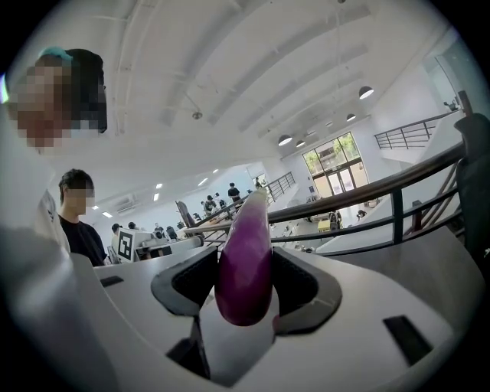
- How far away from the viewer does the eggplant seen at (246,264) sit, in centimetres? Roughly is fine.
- 8 centimetres
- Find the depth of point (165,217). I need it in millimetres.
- 5520 millimetres
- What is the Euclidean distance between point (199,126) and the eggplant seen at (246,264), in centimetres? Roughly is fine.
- 436 centimetres
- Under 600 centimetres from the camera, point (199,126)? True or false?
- true
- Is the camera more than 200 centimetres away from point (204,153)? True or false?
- true
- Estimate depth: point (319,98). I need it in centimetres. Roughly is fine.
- 384 centimetres
